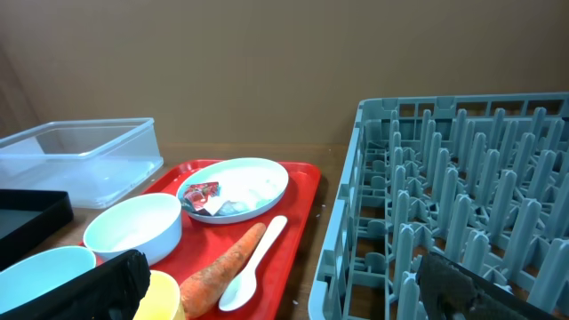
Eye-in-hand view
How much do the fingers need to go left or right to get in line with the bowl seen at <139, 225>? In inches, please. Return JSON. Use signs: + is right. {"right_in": -8.1}
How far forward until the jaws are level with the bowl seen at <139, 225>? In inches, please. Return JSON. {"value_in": 10.2}
